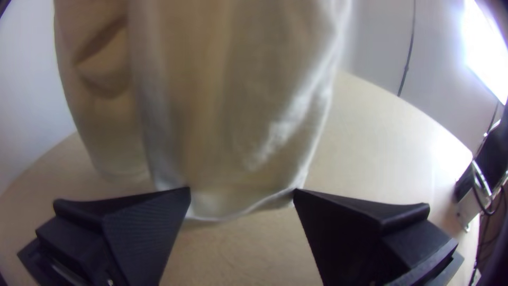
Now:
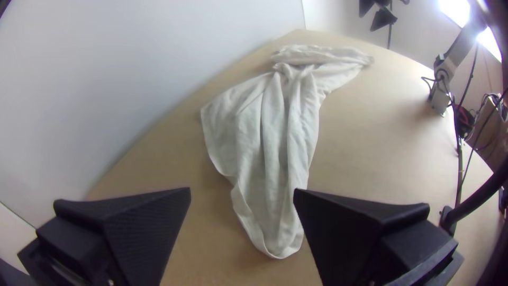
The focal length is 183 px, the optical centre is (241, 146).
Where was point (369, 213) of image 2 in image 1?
on the gripper
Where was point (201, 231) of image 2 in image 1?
out of view
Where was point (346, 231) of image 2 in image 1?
on the gripper
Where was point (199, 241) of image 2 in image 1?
out of view
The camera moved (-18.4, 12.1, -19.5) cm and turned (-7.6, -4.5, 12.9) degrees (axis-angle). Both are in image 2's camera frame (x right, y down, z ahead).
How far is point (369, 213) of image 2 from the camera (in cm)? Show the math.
Match in image 1: it moves with the camera, so can't triangulate
Estimated depth ≈ 4.9 cm
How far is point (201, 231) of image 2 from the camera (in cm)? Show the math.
Match in image 1: out of view, so can't triangulate
Estimated depth ≈ 28.4 cm
